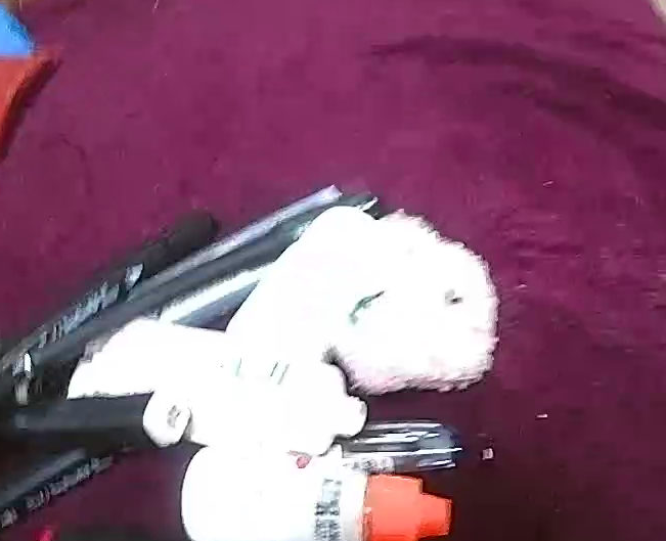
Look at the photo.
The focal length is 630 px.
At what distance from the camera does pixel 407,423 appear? approximately 17.9 cm
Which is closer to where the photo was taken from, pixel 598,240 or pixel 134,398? pixel 134,398
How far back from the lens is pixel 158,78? approximately 39.2 cm
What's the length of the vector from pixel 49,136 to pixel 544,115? approximately 29.5 cm
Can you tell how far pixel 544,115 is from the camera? approximately 29.1 cm
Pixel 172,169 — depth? approximately 31.3 cm
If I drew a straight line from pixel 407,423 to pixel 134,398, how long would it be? approximately 8.4 cm
